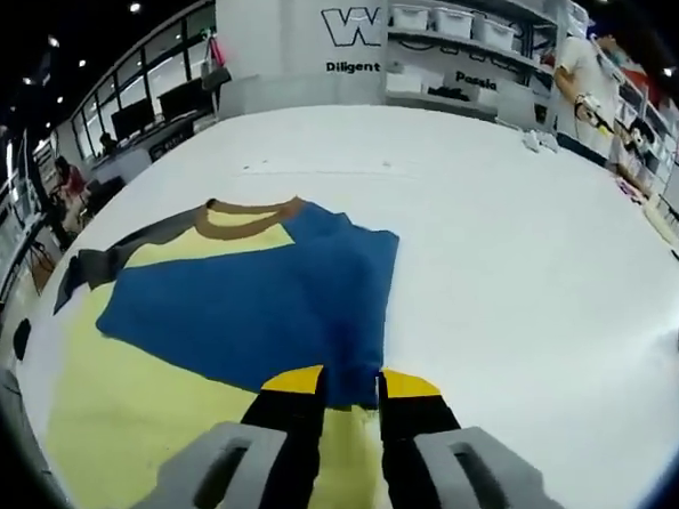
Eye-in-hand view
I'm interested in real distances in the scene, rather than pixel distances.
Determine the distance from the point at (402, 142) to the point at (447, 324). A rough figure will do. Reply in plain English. I get 281 millimeters.
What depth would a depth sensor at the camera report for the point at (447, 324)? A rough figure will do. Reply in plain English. Close to 140 millimeters.
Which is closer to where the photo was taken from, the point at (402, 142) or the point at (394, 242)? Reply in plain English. The point at (394, 242) is closest.
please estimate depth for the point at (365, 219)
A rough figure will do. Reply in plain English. The depth is 202 millimeters.
